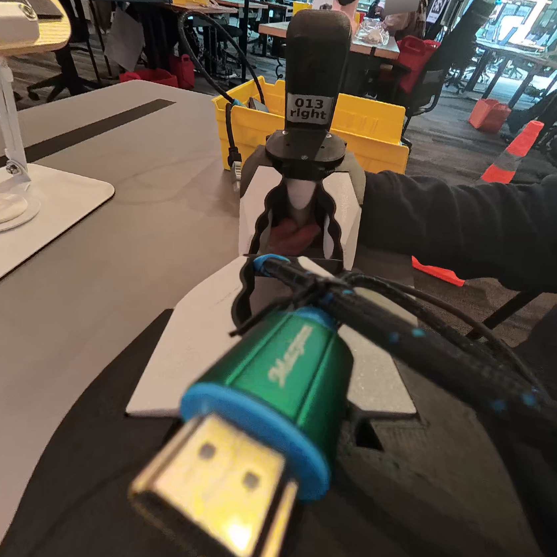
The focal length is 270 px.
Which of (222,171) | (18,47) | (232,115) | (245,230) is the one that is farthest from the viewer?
(222,171)

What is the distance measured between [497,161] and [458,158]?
6.661 ft

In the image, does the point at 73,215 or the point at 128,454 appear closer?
the point at 128,454

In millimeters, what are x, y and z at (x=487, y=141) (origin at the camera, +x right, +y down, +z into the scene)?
(2542, -1654, 3344)

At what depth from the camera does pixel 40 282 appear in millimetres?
256

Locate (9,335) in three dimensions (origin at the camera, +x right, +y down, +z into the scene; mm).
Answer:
(-224, 47, 216)

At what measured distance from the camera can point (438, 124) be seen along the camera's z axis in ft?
11.80

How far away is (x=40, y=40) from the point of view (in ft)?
0.88

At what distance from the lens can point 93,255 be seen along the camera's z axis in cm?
28.9

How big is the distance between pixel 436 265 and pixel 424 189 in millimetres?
103

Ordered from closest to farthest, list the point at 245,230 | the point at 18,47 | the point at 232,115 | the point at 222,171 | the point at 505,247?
the point at 245,230 → the point at 18,47 → the point at 505,247 → the point at 232,115 → the point at 222,171

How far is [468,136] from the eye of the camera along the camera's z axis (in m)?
3.38

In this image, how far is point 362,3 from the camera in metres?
4.32

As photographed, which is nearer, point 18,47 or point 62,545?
point 62,545

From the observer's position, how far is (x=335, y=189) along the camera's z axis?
0.22 m

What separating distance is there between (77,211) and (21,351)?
19.4 cm

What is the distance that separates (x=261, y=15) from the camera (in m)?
4.31

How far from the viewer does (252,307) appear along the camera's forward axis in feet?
0.89

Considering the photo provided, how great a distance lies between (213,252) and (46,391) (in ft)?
0.64

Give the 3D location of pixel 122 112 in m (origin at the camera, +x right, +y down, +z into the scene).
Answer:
(-0.338, -0.358, 0.580)

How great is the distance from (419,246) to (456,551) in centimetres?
35.2

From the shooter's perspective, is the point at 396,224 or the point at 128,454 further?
the point at 396,224

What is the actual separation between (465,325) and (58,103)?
1586 millimetres
